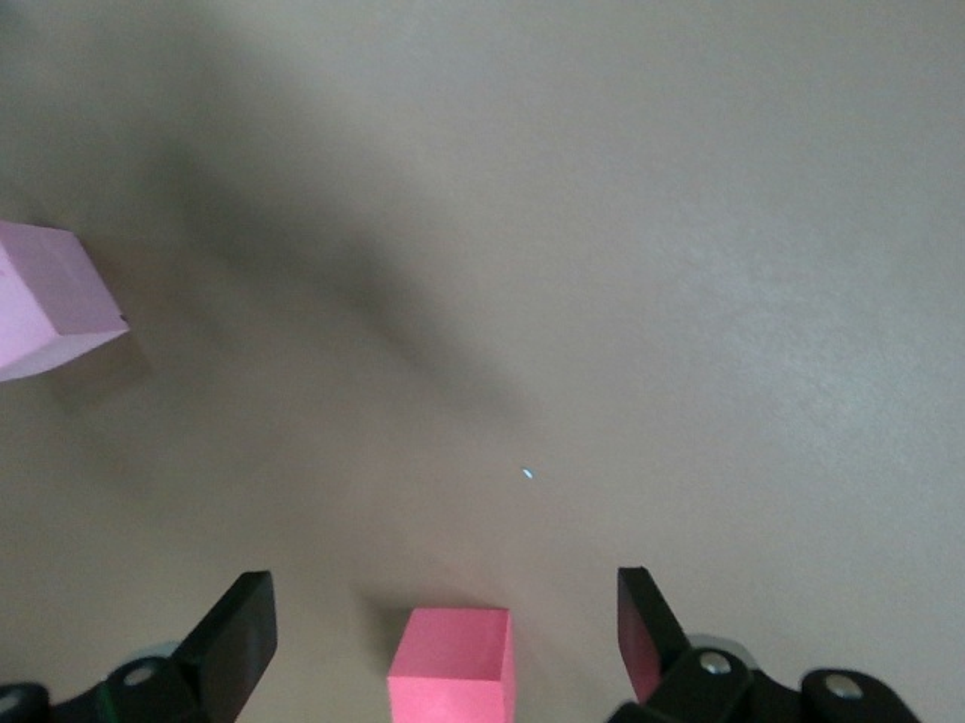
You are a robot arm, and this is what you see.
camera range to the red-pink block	298 millimeters
